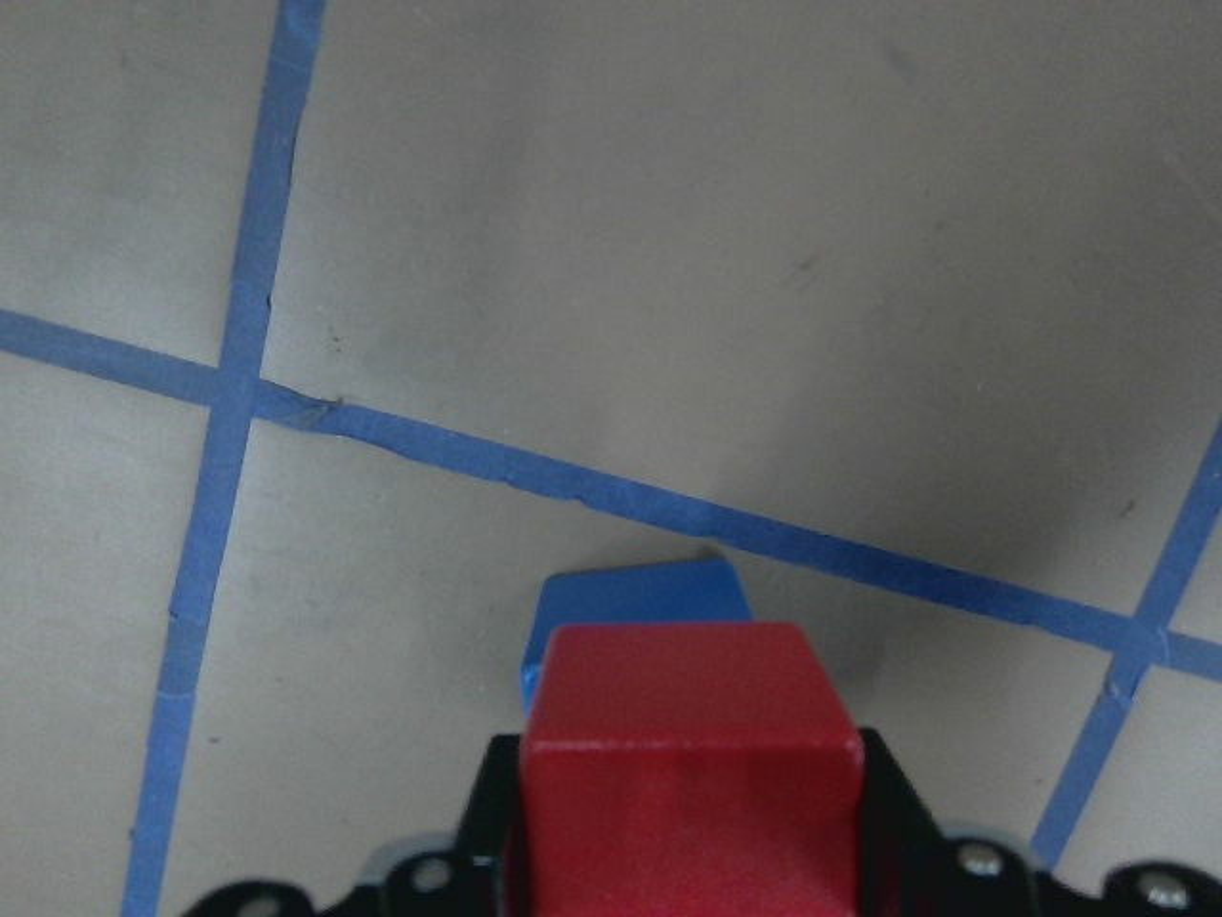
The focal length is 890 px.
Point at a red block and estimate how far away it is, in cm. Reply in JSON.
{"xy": [694, 755], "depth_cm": 12.9}
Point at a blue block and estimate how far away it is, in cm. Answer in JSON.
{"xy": [690, 591], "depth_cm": 20.5}
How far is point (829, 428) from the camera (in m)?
0.216
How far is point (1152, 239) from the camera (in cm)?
20.5
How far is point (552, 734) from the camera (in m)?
0.131
